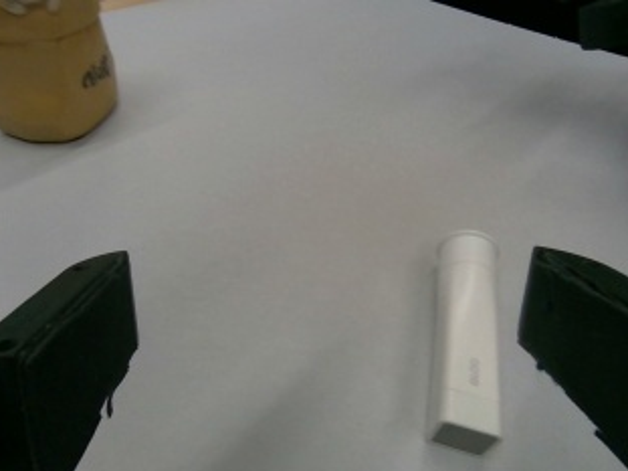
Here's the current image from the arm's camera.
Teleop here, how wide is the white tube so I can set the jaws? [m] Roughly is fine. My estimate is 0.02 meters.
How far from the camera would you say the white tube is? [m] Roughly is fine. About 0.16 meters from the camera.
